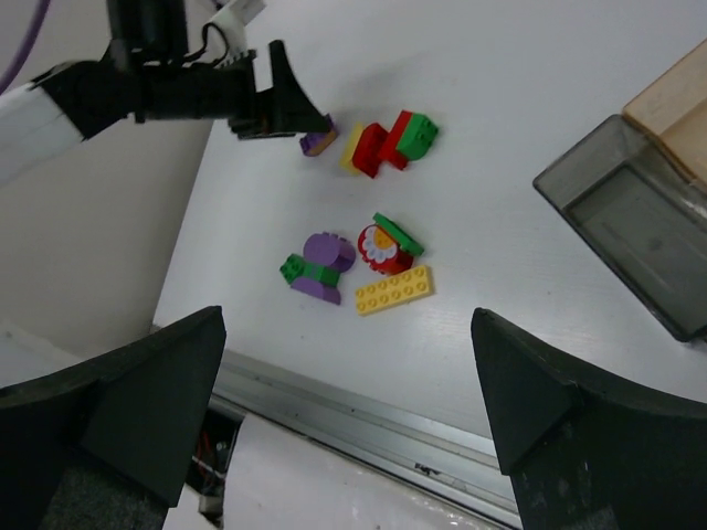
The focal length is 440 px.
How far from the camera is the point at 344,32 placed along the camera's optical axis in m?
0.682

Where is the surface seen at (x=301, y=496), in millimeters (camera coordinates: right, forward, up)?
(-70, 481, -262)

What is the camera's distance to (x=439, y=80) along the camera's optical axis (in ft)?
1.741

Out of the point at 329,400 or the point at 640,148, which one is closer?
the point at 640,148

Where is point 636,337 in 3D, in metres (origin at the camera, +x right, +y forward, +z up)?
(0.212, 0.333, -0.059)

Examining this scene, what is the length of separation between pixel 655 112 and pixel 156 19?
1.449 feet

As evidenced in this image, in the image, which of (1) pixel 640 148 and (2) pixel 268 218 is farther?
(2) pixel 268 218

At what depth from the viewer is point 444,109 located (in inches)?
20.18

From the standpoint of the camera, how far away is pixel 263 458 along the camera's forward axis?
528 millimetres

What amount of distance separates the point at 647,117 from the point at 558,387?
0.317 meters

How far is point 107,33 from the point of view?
0.782 meters

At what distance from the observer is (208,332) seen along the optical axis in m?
0.135

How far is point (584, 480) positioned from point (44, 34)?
3.118 ft

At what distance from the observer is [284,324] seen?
1.911ft

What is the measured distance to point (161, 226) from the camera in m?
0.868

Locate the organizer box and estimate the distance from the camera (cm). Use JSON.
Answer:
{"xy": [635, 215], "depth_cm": 35.6}

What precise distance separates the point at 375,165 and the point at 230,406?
0.385 m

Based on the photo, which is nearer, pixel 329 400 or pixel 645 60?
pixel 645 60
